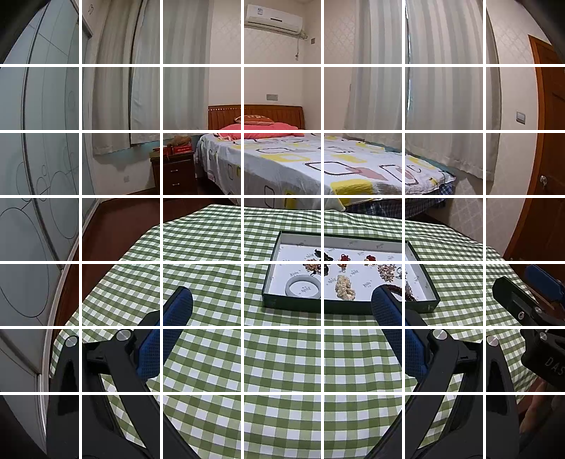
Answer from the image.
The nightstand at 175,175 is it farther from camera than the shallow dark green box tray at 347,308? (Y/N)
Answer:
Y
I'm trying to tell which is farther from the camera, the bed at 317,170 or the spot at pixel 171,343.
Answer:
the bed at 317,170
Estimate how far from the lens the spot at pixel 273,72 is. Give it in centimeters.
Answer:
237.2 centimetres
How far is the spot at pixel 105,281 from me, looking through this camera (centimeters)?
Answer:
36.8 centimetres
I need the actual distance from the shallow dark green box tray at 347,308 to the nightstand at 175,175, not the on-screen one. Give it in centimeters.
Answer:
215.1 centimetres
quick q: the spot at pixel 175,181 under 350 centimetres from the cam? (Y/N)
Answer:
Y
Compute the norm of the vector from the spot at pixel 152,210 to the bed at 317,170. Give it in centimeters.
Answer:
169.0 centimetres
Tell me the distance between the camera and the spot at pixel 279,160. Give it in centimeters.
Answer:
105.0 centimetres
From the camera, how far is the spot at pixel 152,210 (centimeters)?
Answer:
183.8 centimetres
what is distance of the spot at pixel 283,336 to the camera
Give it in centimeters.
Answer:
30.7 centimetres
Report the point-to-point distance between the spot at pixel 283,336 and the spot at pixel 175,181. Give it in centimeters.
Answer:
213.7 centimetres
